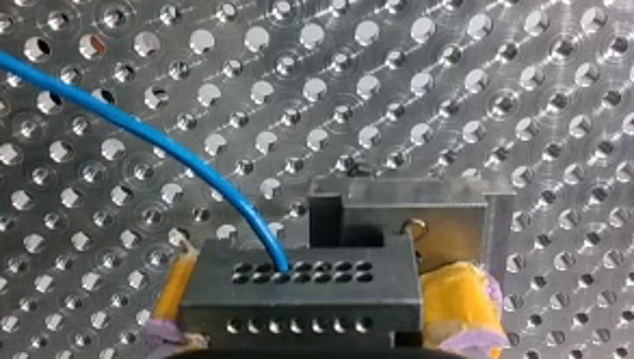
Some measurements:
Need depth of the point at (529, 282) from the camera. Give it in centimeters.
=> 28.5 cm
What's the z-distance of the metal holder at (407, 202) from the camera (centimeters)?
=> 11.9 cm
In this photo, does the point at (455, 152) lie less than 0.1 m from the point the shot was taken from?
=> no
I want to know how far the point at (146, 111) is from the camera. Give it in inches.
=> 9.8 in
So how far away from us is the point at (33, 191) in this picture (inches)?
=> 10.4 in
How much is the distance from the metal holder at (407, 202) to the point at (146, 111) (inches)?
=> 6.2 in
